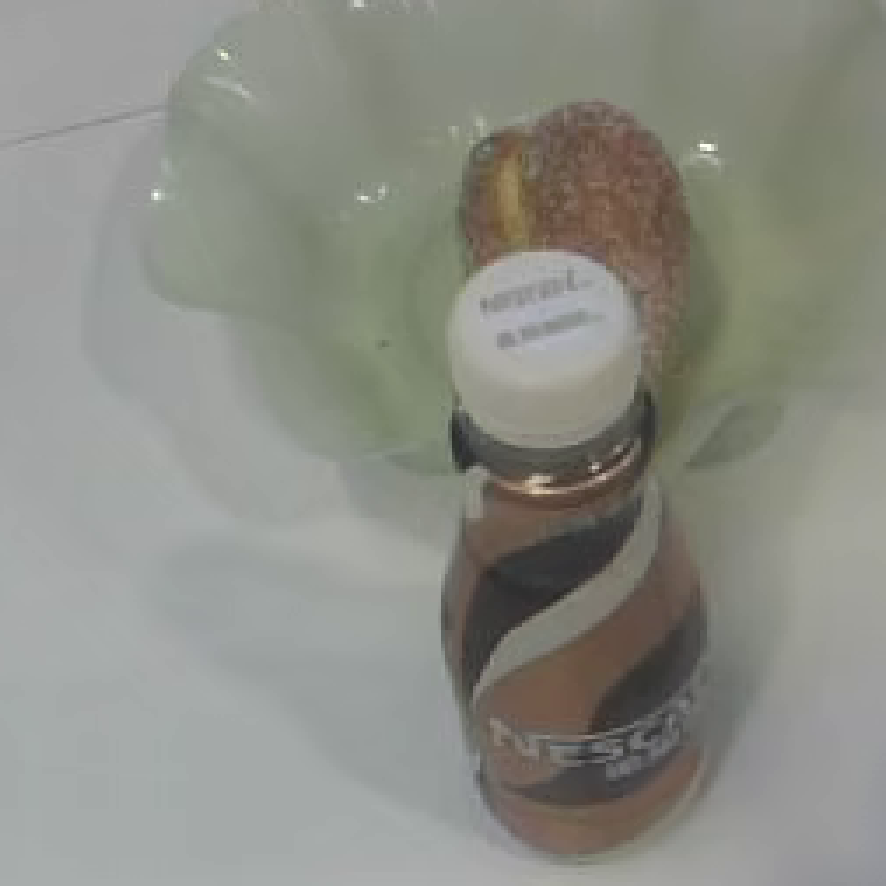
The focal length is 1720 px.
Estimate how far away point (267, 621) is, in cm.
44.7
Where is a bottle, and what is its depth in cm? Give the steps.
Position in the image: (576, 600)
Edge pixels: (453, 555), (688, 555)
Apparent size = 688 − 453 = 235 px
Actual size ≈ 4.6 cm
Distance from the camera = focal length × actual size ÷ apparent size = 1720 × 4.6 ÷ 235 = 33.7 cm
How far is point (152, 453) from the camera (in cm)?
47.7
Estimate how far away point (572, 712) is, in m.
0.34
